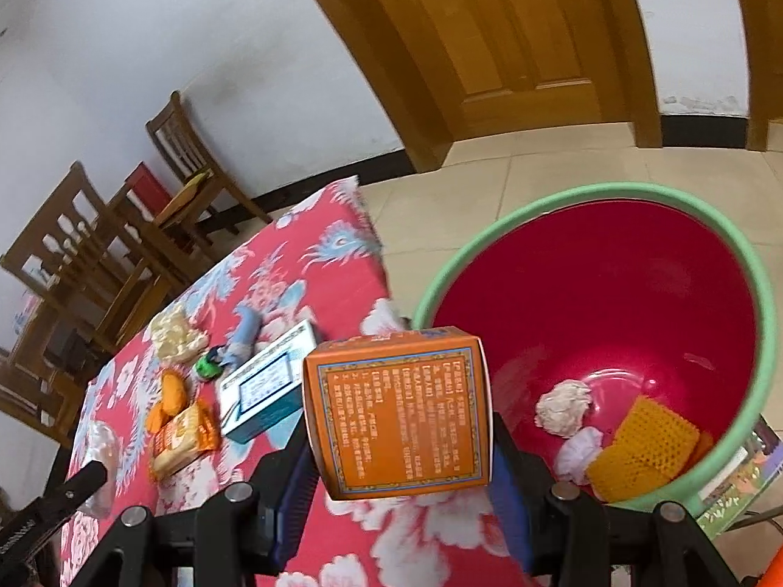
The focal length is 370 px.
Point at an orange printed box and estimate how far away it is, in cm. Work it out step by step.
Position in the image: (400, 415)
Opposite edges: (306, 423), (491, 405)
Size in the image = √((491 - 306)² + (423 - 405)²) = 186 px
Real size ≈ 5.0 cm
Distance = focal length × real size / size in the image = 370 × 5.0 / 186 = 9.9 cm
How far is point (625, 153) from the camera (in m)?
1.014
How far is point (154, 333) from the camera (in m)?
0.321
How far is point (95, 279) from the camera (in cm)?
90.7
